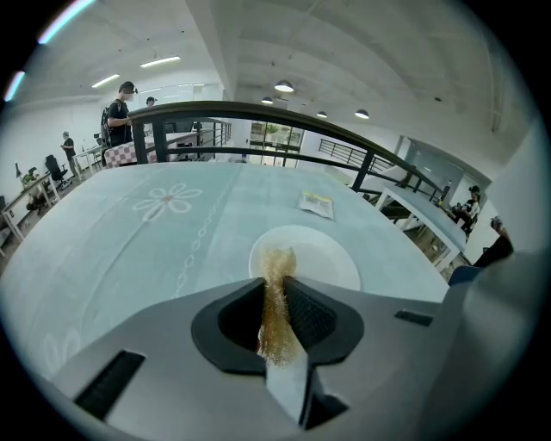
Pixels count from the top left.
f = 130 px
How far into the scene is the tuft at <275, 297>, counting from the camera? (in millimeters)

It's about 100 mm away.

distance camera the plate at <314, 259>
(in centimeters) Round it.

Close to 18 cm.

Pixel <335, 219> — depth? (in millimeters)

It's roughly 278 mm from the lens.

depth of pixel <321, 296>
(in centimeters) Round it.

Looks like 7 cm.

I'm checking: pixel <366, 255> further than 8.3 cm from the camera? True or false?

True.

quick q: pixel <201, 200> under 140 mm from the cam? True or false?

False.

